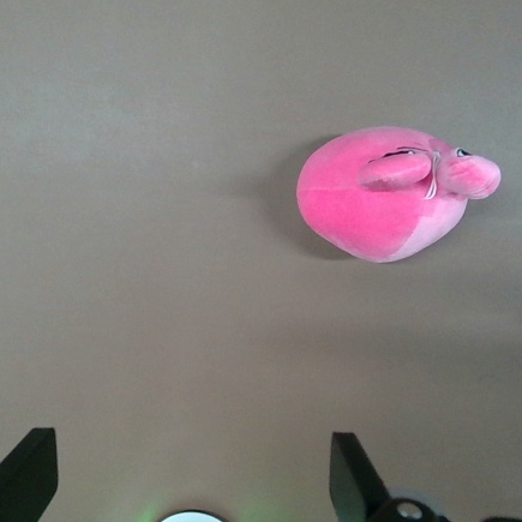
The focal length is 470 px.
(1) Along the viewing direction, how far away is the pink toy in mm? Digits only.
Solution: 456
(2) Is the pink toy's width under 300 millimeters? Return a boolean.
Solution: True
